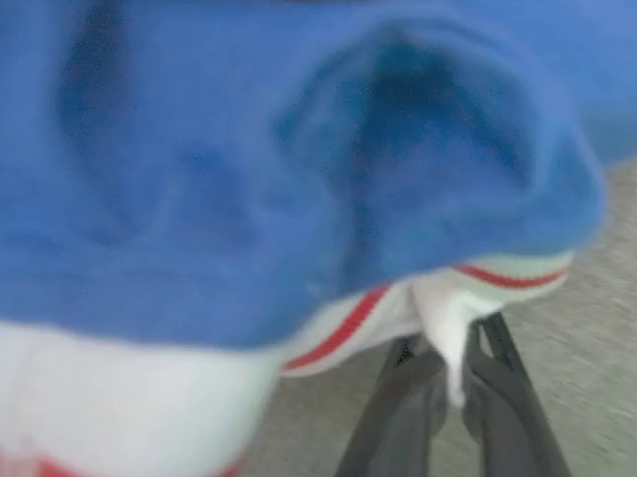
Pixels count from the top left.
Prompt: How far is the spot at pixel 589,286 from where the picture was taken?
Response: I'd say 12 centimeters.

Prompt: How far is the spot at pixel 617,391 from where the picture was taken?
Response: I'd say 11 centimeters.

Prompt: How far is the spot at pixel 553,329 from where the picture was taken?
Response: I'd say 12 centimeters.

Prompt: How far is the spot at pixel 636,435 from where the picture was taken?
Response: I'd say 10 centimeters.

